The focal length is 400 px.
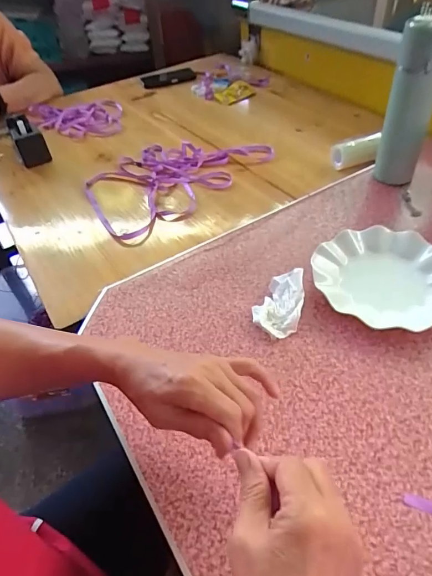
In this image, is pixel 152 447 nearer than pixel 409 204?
Yes

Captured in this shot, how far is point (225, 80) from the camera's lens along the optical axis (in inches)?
44.74

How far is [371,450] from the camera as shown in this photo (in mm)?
392

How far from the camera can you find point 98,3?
7.405 ft

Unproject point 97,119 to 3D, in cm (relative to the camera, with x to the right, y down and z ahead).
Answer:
(-31.3, -44.7, 106.5)

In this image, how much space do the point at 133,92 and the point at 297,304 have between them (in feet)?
3.126

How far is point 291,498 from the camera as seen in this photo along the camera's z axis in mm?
252

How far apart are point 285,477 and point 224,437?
0.063 meters

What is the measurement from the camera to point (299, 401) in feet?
1.419

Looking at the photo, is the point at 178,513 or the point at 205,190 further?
the point at 205,190

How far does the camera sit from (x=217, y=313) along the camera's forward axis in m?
0.531

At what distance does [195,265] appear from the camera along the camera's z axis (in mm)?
601

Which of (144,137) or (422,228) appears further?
(144,137)

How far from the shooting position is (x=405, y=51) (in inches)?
21.83

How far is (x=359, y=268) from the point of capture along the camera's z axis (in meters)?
0.561

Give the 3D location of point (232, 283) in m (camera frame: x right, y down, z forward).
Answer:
(0.023, -0.007, 0.566)

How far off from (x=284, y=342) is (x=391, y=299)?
0.500 ft

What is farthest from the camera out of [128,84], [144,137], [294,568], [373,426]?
[128,84]

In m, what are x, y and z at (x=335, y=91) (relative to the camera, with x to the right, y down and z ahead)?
(0.342, -0.561, 1.144)

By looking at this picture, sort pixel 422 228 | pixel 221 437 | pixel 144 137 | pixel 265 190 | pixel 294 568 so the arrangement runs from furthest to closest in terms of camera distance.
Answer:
pixel 144 137, pixel 265 190, pixel 422 228, pixel 221 437, pixel 294 568

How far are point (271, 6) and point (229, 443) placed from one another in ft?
4.118

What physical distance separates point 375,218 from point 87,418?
0.992 meters

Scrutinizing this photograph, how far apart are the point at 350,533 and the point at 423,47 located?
1.893 feet
